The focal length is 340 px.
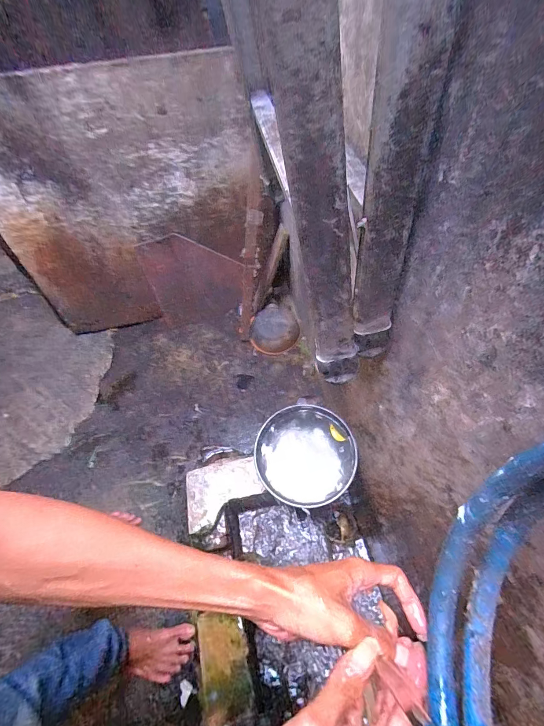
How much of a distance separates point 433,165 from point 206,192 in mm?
909

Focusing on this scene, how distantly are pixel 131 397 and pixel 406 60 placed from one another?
120.2 centimetres

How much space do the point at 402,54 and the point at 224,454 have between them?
998 millimetres

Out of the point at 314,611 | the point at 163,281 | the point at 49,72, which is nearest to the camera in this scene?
the point at 314,611

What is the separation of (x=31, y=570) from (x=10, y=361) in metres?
1.406

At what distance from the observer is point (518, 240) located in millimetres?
231

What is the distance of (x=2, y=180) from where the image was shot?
916 mm

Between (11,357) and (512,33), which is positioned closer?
(512,33)

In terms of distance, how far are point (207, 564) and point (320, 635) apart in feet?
0.327

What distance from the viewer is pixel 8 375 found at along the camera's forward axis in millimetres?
1307

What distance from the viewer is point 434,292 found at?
1.136 feet

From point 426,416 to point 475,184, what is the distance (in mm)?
264

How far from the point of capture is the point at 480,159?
248 mm

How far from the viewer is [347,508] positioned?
105.8cm

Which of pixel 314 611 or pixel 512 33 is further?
pixel 314 611

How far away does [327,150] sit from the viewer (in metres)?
0.246

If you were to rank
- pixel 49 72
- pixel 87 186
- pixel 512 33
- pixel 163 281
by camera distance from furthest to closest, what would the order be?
1. pixel 163 281
2. pixel 87 186
3. pixel 49 72
4. pixel 512 33

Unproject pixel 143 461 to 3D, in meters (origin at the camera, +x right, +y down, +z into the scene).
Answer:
(-0.411, 0.315, 1.094)

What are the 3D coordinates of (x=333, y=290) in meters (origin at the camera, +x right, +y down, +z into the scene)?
(0.063, -0.074, 0.351)

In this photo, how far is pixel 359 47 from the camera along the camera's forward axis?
15.70 inches

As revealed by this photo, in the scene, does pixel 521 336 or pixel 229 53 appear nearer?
pixel 521 336

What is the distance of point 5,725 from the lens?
0.460 m

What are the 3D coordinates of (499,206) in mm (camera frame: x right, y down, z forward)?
(159, -109, 240)
